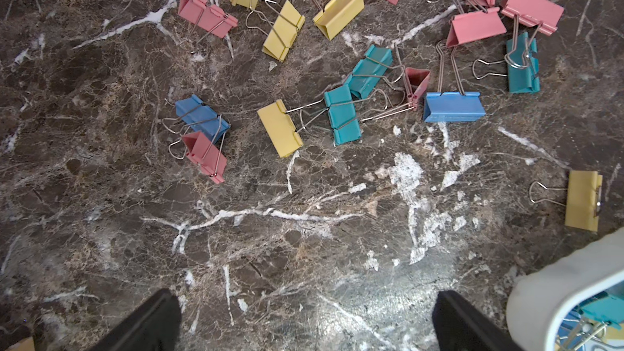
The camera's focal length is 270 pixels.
Prompt: With only rightward moves allowed in the camera's view, which of the pink clip at (536, 11) or the blue binder clip at (194, 111) should be moved to close the gap between them? Format: JSON
Response: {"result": "the blue binder clip"}

Prompt: Taking horizontal pixel position as a number rising toward the right, does the pink clip at (536, 11) score higher than the blue binder clip at (194, 111)? Format: JSON
Response: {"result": "yes"}

